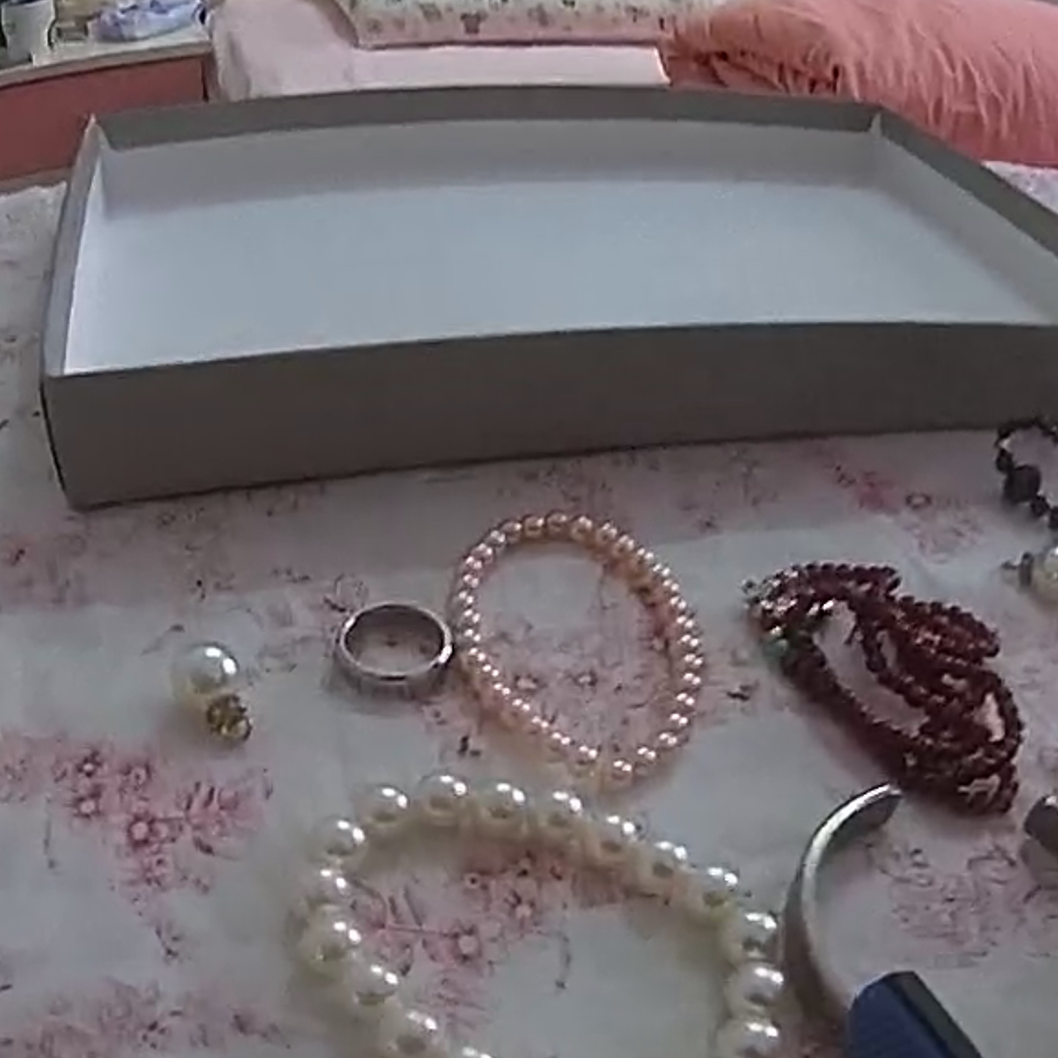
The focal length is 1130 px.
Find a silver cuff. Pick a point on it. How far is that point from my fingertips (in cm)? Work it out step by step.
Where the fingertips would meet: at (382, 975), depth ≈ 13.1 cm
Silver cuff: at (392, 648), depth ≈ 21.4 cm
Ahead = object depth − fingertip depth = 21.4 − 13.1 = 8.3 cm
Right of the fingertips ≈ 0.2 cm
Down from the fingertips ≈ -4.1 cm
Straight-line distance = √(ahead² + right² + down²) = √(8.3² + 0.2² + (-4.1)²) = 9.3 cm
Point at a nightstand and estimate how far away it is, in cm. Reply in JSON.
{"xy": [17, 119], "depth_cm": 167.9}
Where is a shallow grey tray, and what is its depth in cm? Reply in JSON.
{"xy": [372, 277], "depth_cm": 32.9}
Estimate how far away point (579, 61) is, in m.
1.522
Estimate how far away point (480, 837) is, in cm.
18.4
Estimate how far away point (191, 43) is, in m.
1.661
